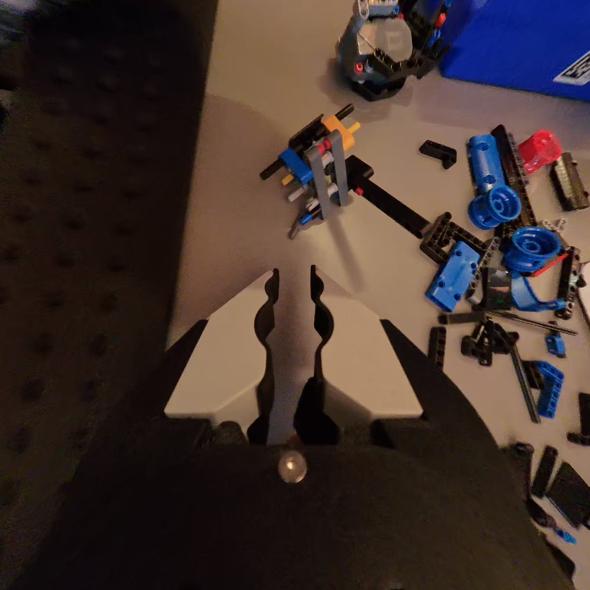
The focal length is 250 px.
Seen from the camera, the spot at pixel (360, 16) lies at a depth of 0.169 m.
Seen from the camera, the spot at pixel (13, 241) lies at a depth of 0.126 m.
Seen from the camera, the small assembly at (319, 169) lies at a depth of 0.148 m.
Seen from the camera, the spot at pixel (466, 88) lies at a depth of 0.243 m.
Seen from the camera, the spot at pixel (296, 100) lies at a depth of 0.200 m.
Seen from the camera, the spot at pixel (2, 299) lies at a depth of 0.121 m.
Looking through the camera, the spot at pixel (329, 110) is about 0.205 m away.
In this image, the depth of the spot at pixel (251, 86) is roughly 0.193 m.
